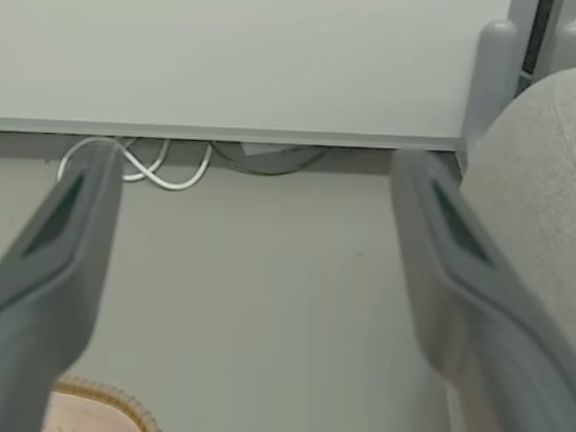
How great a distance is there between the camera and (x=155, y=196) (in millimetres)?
866

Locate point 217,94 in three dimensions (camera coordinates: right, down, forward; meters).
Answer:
(-0.087, -0.147, 0.812)

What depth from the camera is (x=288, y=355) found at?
27.32 inches

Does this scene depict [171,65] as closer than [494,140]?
No

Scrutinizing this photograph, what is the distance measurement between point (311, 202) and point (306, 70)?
0.173 m

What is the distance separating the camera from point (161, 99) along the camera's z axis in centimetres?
82.1

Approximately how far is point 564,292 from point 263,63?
1.678ft

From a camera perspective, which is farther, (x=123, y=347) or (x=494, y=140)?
(x=123, y=347)

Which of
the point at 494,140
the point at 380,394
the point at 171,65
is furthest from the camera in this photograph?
the point at 171,65

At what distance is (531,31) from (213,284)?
0.458 meters

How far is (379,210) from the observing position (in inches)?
33.91

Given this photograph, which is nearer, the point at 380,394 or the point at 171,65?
the point at 380,394

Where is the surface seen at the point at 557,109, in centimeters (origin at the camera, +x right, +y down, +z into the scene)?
(17.4, -6.9, 44.4)

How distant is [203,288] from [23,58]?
1.154ft

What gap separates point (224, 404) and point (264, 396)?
3.9 cm

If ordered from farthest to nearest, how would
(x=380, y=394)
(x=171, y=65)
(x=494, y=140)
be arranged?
(x=171, y=65) → (x=380, y=394) → (x=494, y=140)

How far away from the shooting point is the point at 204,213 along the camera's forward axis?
0.845 metres

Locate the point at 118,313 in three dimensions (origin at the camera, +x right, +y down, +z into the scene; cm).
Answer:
(-18.0, 10.2, 72.5)

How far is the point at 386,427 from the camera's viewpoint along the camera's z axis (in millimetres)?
642

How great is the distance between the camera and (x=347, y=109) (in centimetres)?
82.2

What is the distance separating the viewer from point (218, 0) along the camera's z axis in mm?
730

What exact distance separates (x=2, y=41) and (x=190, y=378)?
1.471ft

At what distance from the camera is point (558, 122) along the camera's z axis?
0.431m
